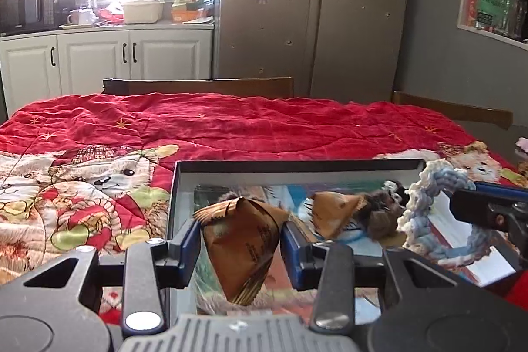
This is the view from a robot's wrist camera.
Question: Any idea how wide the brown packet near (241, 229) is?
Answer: I'd say 3.2 centimeters.

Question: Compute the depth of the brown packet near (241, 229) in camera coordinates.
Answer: Roughly 13.4 centimeters from the viewpoint.

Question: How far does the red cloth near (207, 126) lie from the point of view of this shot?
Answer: 51.2 centimeters.

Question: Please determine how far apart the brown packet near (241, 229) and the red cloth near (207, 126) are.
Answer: They're about 38.7 centimeters apart.

